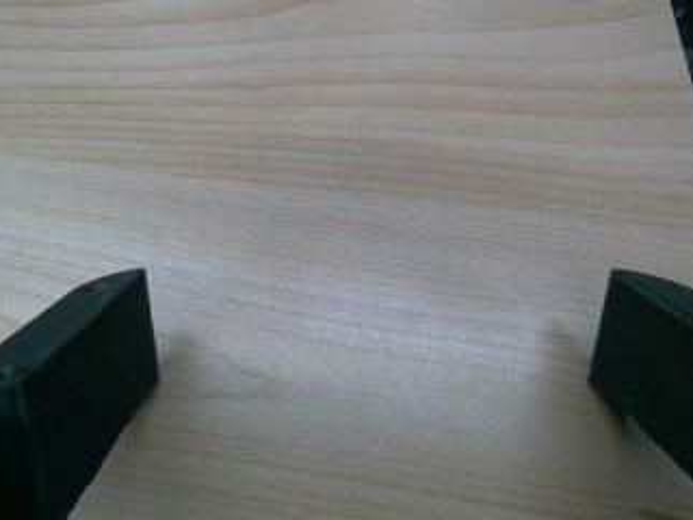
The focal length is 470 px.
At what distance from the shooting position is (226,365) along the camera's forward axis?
0.325 feet

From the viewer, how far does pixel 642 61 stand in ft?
0.469

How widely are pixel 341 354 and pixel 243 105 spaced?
7.6 cm

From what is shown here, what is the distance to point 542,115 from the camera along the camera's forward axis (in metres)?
0.132

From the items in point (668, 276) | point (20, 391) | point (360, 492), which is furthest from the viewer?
point (668, 276)

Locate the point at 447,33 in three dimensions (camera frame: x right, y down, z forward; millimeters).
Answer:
(31, -71, 147)

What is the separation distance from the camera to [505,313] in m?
0.106

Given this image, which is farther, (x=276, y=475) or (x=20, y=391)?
(x=276, y=475)

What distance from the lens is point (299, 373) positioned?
3.89 inches

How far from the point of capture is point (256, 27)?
0.147 metres

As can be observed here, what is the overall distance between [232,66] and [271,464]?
0.110 metres

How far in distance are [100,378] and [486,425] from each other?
7.2 cm

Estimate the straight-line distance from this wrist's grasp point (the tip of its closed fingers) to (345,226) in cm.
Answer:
1.6

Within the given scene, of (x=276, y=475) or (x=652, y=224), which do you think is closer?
(x=276, y=475)

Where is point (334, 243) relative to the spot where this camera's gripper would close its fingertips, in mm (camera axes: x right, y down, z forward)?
(-9, -10, 0)

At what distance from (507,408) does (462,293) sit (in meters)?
0.026

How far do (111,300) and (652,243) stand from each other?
0.390ft

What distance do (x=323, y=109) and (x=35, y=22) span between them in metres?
0.099

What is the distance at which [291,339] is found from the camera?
0.335 feet

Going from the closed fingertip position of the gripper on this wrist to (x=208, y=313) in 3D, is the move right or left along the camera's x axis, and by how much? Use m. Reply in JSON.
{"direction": "left", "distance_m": 0.037}

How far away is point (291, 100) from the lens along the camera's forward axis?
13.3cm

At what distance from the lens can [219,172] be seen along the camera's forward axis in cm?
12.1

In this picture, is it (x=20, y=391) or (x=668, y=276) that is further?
(x=668, y=276)

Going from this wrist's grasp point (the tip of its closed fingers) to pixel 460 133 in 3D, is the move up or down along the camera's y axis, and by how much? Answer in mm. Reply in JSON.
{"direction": "up", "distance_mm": 41}

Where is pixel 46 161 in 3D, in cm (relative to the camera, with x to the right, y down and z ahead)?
(-7.9, -2.6, 12.2)

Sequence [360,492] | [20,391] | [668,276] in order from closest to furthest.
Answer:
1. [20,391]
2. [360,492]
3. [668,276]

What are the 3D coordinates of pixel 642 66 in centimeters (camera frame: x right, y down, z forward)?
(8.8, -5.8, 14.2)
